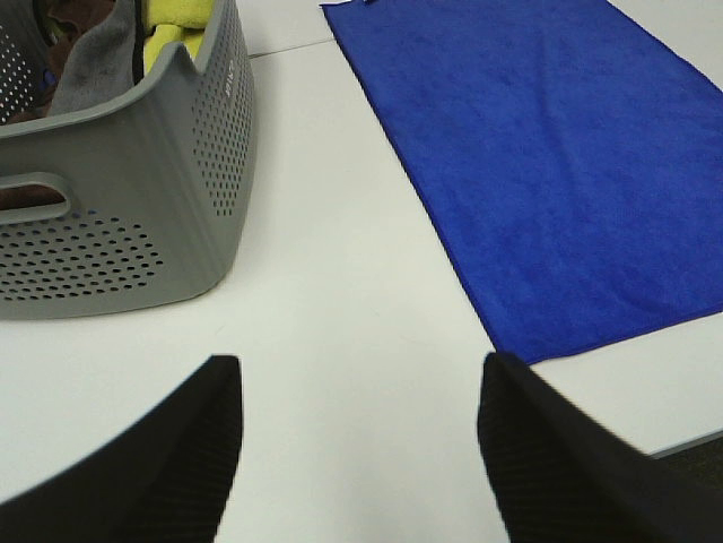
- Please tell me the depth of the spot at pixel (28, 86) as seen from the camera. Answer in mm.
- 565 mm, roughly.
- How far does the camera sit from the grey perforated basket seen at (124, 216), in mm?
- 364 mm from the camera.
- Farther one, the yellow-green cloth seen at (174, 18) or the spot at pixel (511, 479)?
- The yellow-green cloth seen at (174, 18) lies farther out.
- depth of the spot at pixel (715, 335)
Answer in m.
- About 0.395 m from the camera.
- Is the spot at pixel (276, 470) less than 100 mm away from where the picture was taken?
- no
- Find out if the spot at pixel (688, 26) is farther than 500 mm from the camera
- yes
